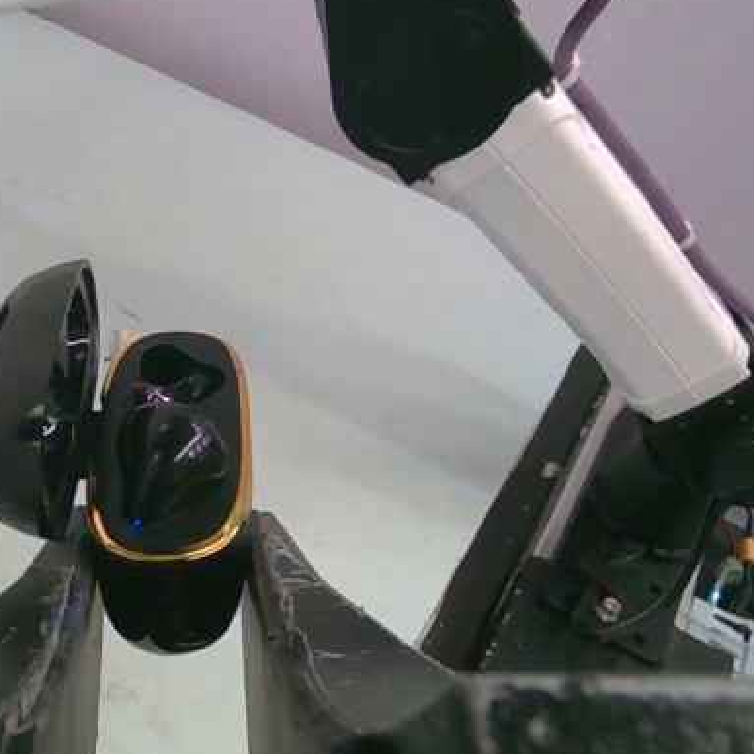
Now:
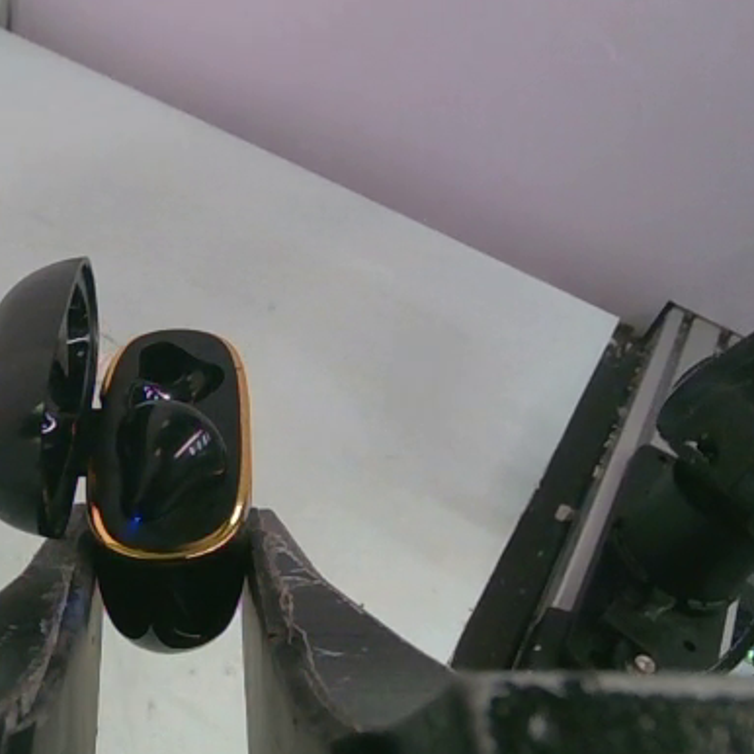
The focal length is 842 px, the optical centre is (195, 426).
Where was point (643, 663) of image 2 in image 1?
[611, 604]
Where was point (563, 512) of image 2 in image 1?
[549, 469]
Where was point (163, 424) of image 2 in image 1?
moved
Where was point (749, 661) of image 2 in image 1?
[711, 602]
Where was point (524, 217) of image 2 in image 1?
hidden
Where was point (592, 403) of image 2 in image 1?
[581, 366]
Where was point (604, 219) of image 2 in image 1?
hidden
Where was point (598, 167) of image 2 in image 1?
hidden
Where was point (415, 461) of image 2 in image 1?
[412, 425]
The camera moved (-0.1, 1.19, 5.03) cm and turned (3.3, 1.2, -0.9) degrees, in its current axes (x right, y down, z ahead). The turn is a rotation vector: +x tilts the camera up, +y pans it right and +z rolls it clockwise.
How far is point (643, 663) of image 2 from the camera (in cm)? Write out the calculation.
Match in image 1: (611, 604)
Lens distortion: small
Corrected for the turn = (611, 604) rotated by (-3.3, -1.2, 0.9) degrees = (592, 660)
Parallax in x = 592 − 643 = -51 px
Pixels from centre = 592 − 195 = 397 px
Depth = (focal length × move right − pixels from centre × move ahead) ÷ parallax = (842 × (-0.1) − 397 × 5.03) ÷ (-51) = (-84.2 − 1996.91) ÷ (-51) = -2081.11 ÷ (-51) = 40.8 cm
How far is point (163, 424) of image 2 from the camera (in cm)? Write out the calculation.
Match in image 1: it moved, so can't triangulate
Depth by eye ≈ 11.6 cm
